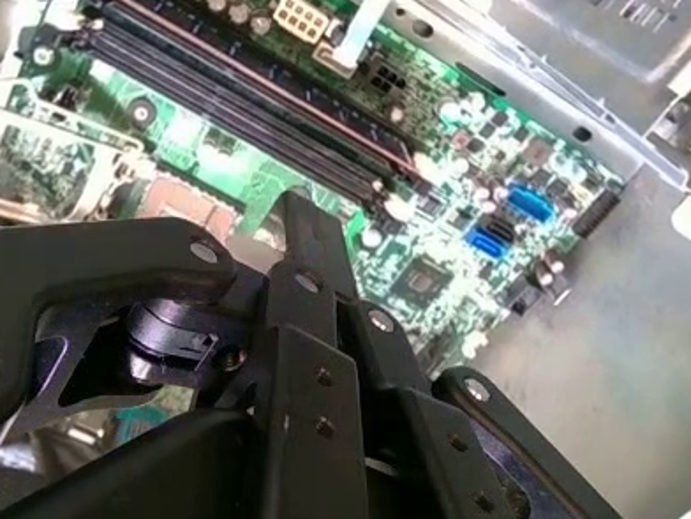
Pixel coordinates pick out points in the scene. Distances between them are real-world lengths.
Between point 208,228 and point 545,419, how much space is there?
0.538ft

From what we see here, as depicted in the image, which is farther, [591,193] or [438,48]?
[591,193]

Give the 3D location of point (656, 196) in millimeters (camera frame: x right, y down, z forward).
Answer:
(129, -26, 304)

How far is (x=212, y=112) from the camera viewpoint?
0.277 m

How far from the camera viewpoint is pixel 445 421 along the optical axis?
0.317ft

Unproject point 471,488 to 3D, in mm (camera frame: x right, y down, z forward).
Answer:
(15, 27, 85)

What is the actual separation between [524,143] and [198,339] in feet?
0.742

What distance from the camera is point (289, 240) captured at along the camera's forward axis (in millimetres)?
141

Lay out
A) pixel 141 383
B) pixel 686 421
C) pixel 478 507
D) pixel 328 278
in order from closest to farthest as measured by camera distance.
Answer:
pixel 478 507, pixel 141 383, pixel 328 278, pixel 686 421

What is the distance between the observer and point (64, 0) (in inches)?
9.52

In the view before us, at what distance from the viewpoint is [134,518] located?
0.065 metres

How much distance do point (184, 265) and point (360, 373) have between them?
33 mm

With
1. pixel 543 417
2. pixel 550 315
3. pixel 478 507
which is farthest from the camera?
pixel 550 315

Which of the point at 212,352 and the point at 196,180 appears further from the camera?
the point at 196,180

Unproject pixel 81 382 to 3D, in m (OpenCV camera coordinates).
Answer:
(-0.039, 0.018, 0.100)

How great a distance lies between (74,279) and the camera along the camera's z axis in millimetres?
89

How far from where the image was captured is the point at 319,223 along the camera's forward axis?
155 millimetres

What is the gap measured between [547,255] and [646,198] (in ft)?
0.153

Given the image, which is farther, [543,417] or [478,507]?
[543,417]

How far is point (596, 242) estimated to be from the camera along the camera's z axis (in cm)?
32.2

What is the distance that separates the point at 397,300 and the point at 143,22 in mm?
169

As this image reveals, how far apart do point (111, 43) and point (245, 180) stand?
0.258 feet

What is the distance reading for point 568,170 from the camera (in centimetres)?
30.9
